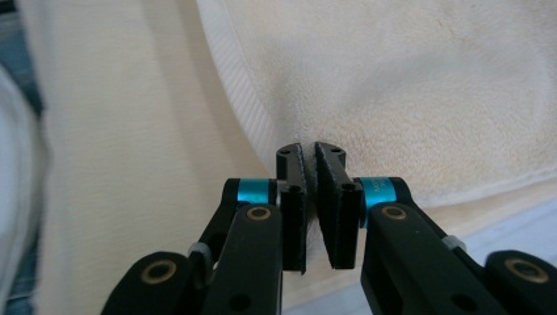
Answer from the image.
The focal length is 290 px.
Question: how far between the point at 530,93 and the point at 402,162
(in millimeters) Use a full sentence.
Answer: Between the point at 530,93 and the point at 402,162, the distance is 102 mm.

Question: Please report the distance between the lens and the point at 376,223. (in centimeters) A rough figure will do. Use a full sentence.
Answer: The point at 376,223 appears at a camera distance of 7 cm.

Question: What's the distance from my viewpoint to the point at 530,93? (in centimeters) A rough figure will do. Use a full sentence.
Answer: From where the picture was taken, the point at 530,93 is about 18 cm away.

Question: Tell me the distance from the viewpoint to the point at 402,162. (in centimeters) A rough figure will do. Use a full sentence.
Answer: The camera sees the point at 402,162 at a depth of 16 cm.

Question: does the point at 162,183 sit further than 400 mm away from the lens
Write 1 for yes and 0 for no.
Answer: 0

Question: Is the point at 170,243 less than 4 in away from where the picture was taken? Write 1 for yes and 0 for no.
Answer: 0

